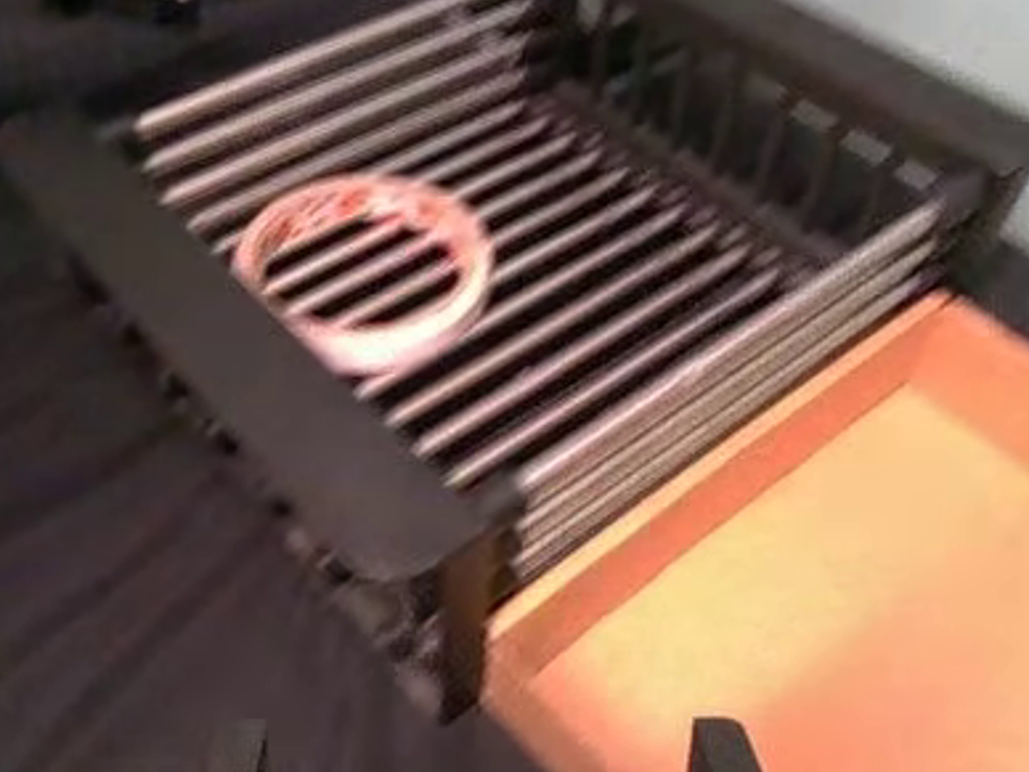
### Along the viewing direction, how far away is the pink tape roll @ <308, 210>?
Depth: 0.406 m.

